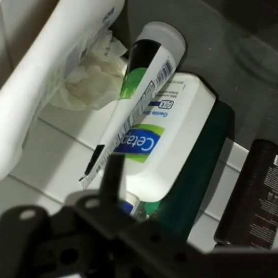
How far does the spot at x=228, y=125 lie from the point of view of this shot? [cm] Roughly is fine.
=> about 42 cm
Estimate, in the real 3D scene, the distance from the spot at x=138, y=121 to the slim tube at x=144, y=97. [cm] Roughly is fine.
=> about 8 cm
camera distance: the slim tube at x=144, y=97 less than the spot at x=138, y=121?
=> yep
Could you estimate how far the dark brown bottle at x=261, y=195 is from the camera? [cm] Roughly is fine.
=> about 43 cm
